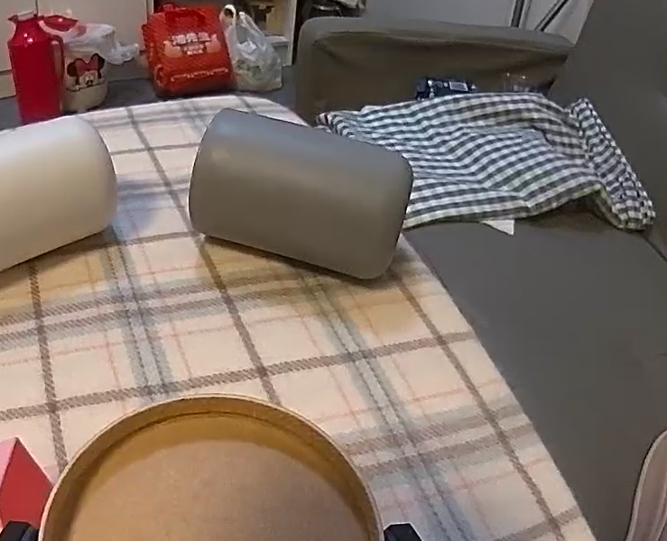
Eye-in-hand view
Of pixel 56,353 and pixel 77,81, the more distant from the viewpoint is pixel 77,81.
Pixel 404,78 sits 97.7 cm from the camera.
The distance between the lens and pixel 416,411 is 24.5 cm.
